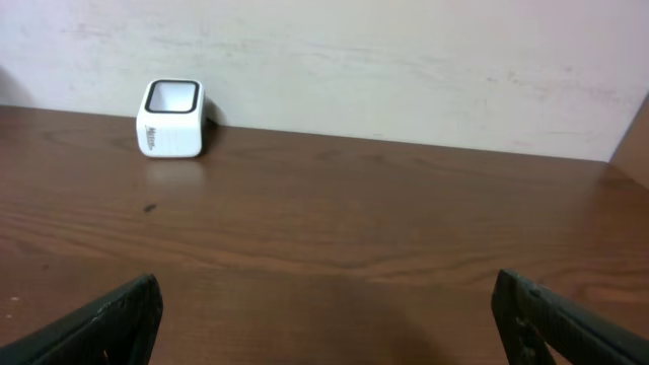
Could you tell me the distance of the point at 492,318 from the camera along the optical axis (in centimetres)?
29.8

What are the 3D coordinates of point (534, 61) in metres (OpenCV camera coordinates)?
(0.357, -0.200, 0.546)

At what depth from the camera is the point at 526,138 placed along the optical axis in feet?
2.02

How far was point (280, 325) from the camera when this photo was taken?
272 millimetres

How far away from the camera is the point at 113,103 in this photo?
60.7cm

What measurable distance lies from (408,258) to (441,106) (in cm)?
34.0

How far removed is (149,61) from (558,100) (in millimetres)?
720

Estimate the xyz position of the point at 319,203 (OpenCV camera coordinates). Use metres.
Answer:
(-0.002, 0.029, 0.430)

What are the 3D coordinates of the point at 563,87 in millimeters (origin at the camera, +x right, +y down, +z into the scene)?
(420, -162, 565)

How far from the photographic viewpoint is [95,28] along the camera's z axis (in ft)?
1.78

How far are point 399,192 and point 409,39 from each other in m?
0.26

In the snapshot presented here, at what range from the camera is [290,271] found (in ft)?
1.07

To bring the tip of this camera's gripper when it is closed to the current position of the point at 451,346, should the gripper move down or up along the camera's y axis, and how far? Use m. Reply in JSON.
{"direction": "down", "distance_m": 0.102}

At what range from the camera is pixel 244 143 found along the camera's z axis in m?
0.56

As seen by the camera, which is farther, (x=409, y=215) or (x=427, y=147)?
(x=427, y=147)

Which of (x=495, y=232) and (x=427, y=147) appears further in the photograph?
(x=427, y=147)

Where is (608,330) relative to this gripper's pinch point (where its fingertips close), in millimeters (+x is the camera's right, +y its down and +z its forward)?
(57, -6, -31)

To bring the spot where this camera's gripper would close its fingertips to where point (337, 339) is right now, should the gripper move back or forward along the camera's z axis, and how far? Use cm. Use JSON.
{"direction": "forward", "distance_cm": 17.2}

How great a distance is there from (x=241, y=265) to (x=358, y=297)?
11.8cm

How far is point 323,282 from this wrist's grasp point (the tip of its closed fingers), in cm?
23.0

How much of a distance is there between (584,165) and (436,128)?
11.42 inches

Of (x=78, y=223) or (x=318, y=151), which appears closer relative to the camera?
(x=78, y=223)

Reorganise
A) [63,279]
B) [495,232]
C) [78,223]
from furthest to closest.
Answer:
[495,232]
[78,223]
[63,279]

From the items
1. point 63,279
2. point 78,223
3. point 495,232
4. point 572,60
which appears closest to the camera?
point 63,279

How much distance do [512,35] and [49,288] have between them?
0.68 meters

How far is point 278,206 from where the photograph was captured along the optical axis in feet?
1.36

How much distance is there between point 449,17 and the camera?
0.52 meters
